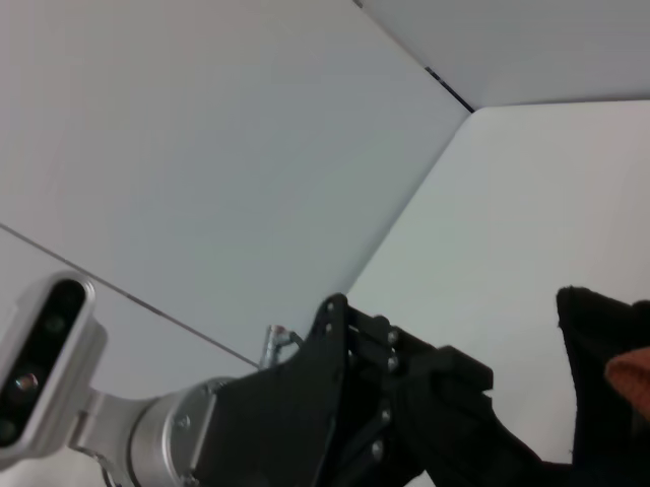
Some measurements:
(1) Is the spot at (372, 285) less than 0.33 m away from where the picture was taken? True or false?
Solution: False.
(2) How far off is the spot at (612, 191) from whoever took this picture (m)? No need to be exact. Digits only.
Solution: 0.49
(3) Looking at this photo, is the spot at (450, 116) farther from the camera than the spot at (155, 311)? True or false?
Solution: True.
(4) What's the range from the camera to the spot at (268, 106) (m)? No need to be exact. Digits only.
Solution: 0.66
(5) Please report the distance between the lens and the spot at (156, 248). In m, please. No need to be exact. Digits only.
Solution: 0.64
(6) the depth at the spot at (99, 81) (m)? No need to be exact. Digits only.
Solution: 0.58
